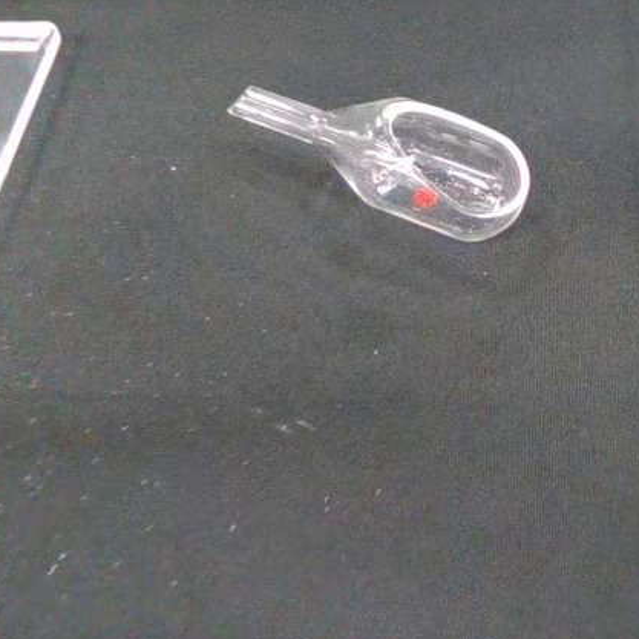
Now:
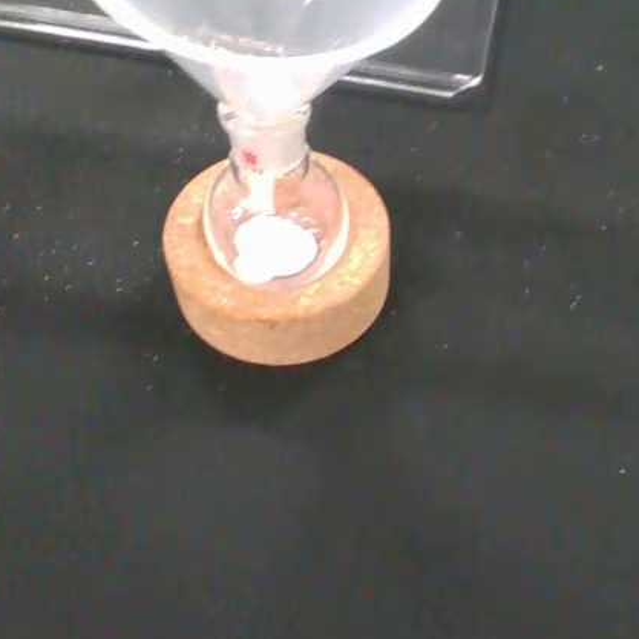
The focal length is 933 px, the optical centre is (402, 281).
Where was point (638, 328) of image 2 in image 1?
[142, 595]
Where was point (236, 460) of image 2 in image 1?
out of view
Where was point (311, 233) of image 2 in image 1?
out of view
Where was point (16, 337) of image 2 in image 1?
out of view
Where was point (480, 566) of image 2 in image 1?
out of view
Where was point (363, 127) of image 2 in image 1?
out of view
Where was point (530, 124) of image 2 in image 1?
[54, 272]
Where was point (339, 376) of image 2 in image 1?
out of view
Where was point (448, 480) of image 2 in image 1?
out of view
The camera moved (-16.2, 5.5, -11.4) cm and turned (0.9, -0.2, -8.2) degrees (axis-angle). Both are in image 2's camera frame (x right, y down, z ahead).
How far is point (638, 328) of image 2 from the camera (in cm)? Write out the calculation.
In image 1: (142, 595)
Lens distortion: small
With the camera's turn undone = (142, 595) rotated by (-0.9, 0.2, 8.2) degrees = (101, 571)
Disparity in x = 101 - 638 = -537 px
Pixels from centre = 101 - 402 = -301 px
Depth = (focal length · move right - pixels from centre · move ahead) / disparity = (933 · (-16.2) - (-301) · (-11.4)) / (-537) = (-15114.6 - 3431.4) / (-537) = -18546 / (-537) = 34.5 cm
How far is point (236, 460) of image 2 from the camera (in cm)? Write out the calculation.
In image 1: out of view, so can't triangulate
Depth by eye ≈ 30.9 cm
